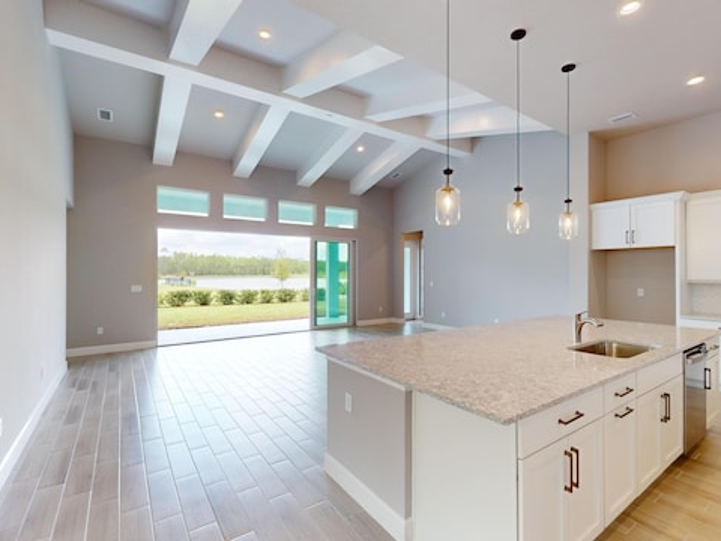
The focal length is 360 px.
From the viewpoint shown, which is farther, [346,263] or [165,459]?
[346,263]

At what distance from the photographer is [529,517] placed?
4.50 feet

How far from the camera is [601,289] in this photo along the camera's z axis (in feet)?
17.4

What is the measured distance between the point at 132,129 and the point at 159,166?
0.77m

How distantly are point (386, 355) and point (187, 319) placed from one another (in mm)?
7943

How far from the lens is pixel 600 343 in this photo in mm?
2703

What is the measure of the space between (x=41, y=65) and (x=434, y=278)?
23.8 ft

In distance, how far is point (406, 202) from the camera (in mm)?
9295

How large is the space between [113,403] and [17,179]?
92.4 inches

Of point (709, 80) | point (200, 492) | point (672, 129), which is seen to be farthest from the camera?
point (672, 129)

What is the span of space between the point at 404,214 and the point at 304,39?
5.62 meters

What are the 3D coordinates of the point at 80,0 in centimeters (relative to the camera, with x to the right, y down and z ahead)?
(-284, -274, 369)

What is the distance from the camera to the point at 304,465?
8.59 ft

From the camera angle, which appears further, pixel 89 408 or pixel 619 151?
pixel 619 151

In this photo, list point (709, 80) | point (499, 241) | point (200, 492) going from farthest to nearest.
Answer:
point (499, 241)
point (709, 80)
point (200, 492)

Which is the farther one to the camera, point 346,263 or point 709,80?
point 346,263

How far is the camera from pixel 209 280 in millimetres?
8710

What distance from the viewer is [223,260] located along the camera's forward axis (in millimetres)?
8836

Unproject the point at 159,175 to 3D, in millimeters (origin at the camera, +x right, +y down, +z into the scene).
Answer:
(-3704, -1767, 6691)

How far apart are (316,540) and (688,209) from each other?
549 centimetres

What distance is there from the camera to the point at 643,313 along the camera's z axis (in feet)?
16.5

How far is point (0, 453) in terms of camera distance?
2454 mm

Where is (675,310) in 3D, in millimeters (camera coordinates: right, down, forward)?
(4220, 533, 4679)
